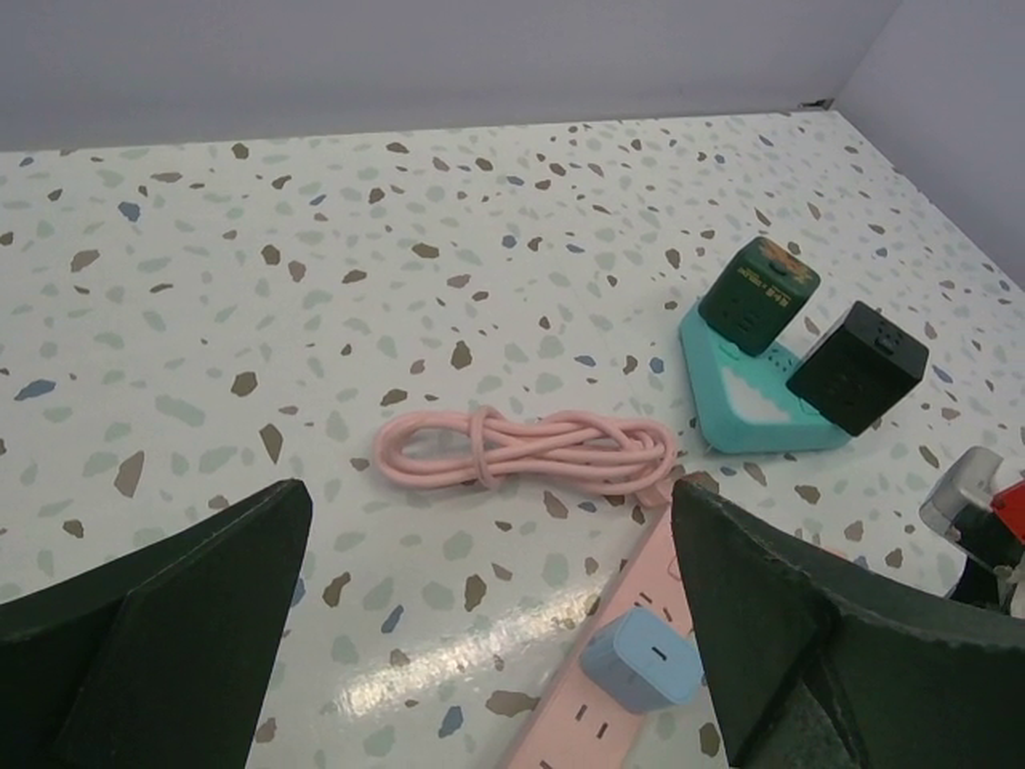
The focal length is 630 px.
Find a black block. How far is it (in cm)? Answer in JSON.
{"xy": [867, 364], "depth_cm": 39.6}
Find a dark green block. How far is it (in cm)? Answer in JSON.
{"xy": [766, 284], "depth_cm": 41.4}
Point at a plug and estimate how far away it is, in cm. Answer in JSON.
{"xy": [646, 665], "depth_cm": 27.2}
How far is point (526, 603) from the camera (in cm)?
34.7
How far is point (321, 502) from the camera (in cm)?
35.2
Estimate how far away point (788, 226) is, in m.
0.619
